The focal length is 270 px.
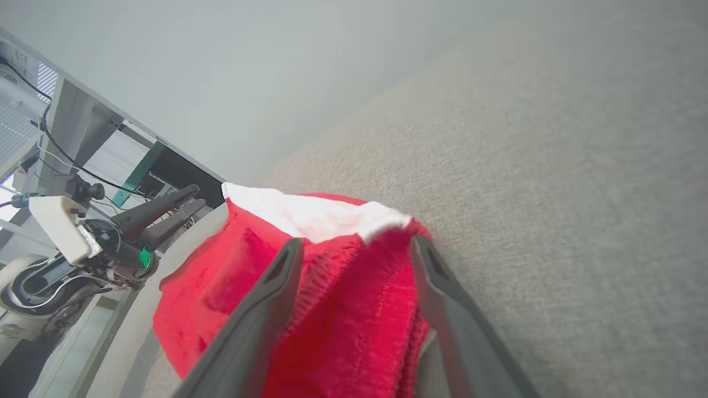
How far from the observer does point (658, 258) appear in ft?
0.266

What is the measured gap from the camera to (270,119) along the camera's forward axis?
0.703 m

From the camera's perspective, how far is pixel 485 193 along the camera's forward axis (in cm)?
13.2

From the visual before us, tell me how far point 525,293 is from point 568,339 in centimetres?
1.9

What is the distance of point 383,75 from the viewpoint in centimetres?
57.9

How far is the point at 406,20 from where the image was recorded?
0.487 meters

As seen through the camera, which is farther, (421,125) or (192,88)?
(192,88)

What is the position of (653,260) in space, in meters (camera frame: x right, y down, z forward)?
(0.094, 0.012, 0.082)

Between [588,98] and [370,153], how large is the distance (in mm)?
140

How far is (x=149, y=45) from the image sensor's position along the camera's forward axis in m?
0.576

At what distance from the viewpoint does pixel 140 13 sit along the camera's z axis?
1.718ft

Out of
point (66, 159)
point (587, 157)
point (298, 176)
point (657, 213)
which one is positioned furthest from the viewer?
point (66, 159)

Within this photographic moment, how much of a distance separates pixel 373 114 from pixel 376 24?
34.7 cm

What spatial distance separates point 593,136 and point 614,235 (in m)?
0.049

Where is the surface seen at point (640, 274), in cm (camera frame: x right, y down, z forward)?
(9.0, 1.7, 8.2)

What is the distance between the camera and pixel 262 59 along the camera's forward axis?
1.900 feet

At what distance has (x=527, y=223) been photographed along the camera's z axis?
4.43 inches

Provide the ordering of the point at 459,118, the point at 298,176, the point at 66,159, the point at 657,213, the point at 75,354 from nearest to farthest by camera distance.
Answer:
the point at 657,213
the point at 459,118
the point at 298,176
the point at 66,159
the point at 75,354

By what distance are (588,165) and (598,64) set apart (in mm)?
68

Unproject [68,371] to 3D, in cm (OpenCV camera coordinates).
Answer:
(-183.9, 97.0, 164.1)

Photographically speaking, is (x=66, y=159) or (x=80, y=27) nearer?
(x=80, y=27)

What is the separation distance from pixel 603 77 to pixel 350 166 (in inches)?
6.53

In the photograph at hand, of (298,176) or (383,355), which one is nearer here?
(383,355)
